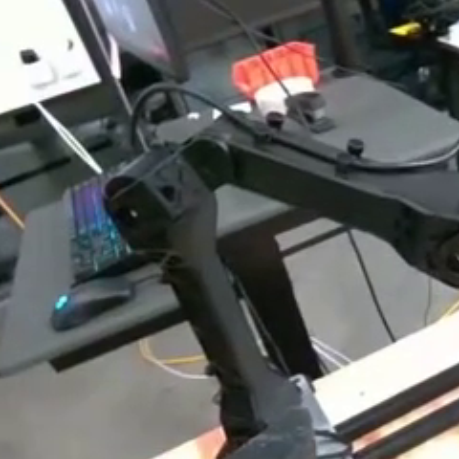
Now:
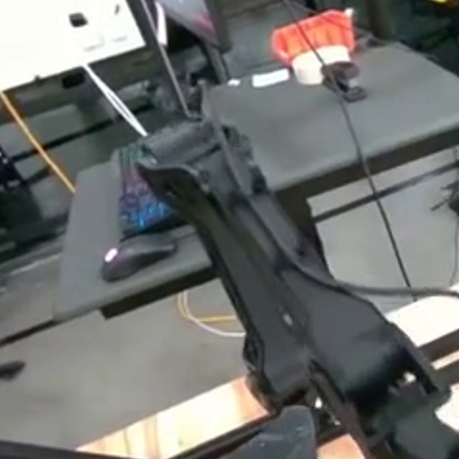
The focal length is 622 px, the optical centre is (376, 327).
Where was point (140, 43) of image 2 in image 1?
[95, 79]
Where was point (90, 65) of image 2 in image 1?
[42, 103]
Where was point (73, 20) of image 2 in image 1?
[24, 56]
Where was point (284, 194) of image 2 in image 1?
[250, 231]
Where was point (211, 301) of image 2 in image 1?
[177, 342]
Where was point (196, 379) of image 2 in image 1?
[160, 425]
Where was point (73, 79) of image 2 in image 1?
[26, 116]
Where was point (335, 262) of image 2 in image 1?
[304, 300]
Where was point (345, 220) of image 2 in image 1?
[314, 254]
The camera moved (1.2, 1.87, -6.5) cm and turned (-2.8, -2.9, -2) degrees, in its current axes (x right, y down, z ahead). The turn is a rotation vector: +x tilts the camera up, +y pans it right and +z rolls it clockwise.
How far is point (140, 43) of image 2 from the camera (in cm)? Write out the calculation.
Same point in image 1: (95, 79)
Lens distortion: small
Without the rotation = (95, 79) rotated by (2.8, 2.9, 2) degrees = (136, 40)
Parallax in x = 136 - 140 = -4 px, too small to triangulate
Estimated depth ~ 240.6 cm
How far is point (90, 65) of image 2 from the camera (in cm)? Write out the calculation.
Same point in image 1: (42, 103)
Lens distortion: small
Without the rotation = (42, 103) rotated by (2.8, 2.9, 2) degrees = (84, 63)
Parallax in x = 84 - 90 = -6 px, too small to triangulate
Estimated depth ~ 244.7 cm
